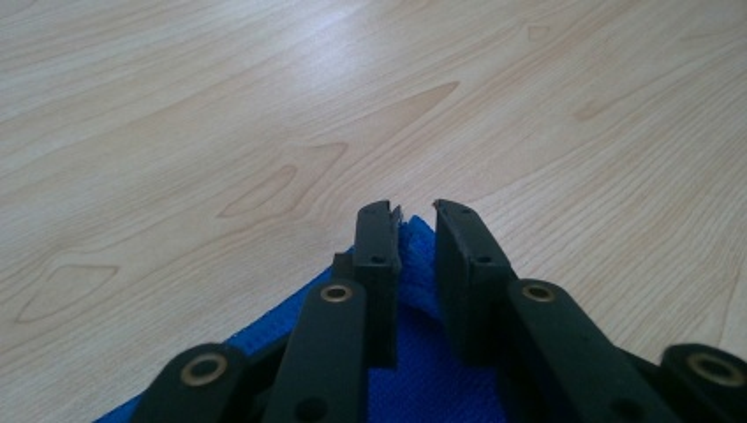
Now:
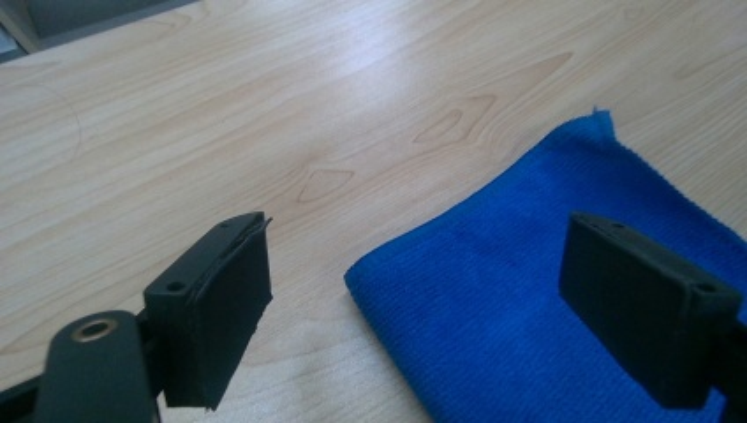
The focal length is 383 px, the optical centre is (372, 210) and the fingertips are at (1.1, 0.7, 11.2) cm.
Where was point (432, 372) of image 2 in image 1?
out of view
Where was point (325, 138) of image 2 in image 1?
[89, 212]
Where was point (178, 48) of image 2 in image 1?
out of view
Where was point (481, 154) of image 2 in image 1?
[310, 233]
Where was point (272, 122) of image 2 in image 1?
[17, 187]
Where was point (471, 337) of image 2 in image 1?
out of view
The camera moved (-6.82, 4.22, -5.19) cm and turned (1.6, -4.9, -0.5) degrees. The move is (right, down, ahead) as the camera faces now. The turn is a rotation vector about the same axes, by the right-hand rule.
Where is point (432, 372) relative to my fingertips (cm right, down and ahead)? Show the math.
In image 1: out of view, so can't triangulate
Depth by eye ≈ 13.5 cm
Right of the camera = (x - centre x) · depth / focal length = (432 - 372) · 13.5 / 383 = 2.1 cm
Down from the camera = (y - centre y) · depth / focal length = (372 - 210) · 13.5 / 383 = 5.7 cm
From the fingertips = (right, down, depth) - fingertips = (2.1, 5.7, 13.5) - (1.1, 0.7, 11.2) = (1.0, 5.0, 2.3) cm
Would the fingertips close on that exact spot? no
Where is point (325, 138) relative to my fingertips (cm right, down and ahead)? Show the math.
In image 1: (89, 212)
Lens distortion: small
Corrected for the turn = (89, 212) rotated by (-1.6, 4.9, 0.5) degrees = (137, 220)
Disparity in x = 137 - 325 = -188 px
Pixels from centre = 137 - 372 = -235 px
Depth = (focal length · move right - pixels from centre · move ahead) / disparity = (383 · (-6.82) - (-235) · (-5.19)) / (-188) = (-2612.06 - 1219.65) / (-188) = -3831.71 / (-188) = 20.4 cm
Right of the camera = (x - centre x) · depth / focal length = (325 - 372) · 20.4 / 383 = -2.5 cm
Down from the camera = (y - centre y) · depth / focal length = (138 - 210) · 20.4 / 383 = -3.8 cm
From the fingertips = (right, down, depth) - fingertips = (-2.5, -3.8, 20.4) - (1.1, 0.7, 11.2) = (-3.6, -4.5, 9.2) cm
Would the fingertips close on that exact spot? no
